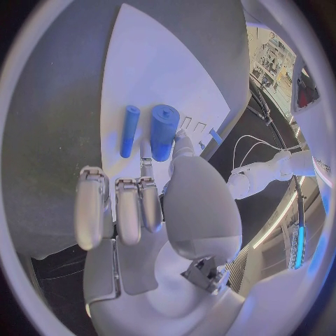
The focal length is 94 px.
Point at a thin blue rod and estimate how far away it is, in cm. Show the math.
Location: (129, 130)
Edges: (126, 157), (133, 106)
Size in the image = √((133 - 126)² + (157 - 106)²) = 51 px
Physical size ≈ 5.0 cm
Depth = focal length · physical size / size in the image = 94 · 5.0 / 51 = 9.2 cm
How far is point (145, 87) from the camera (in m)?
0.082
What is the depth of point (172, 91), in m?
0.104
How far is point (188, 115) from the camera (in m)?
0.158
